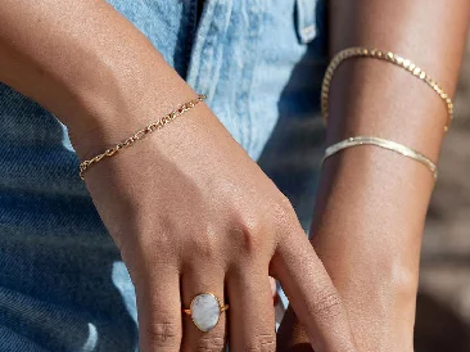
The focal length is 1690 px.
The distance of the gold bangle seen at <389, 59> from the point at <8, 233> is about 178 millimetres.
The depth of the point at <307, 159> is 775 millimetres.
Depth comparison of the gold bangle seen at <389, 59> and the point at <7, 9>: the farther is the gold bangle seen at <389, 59>.
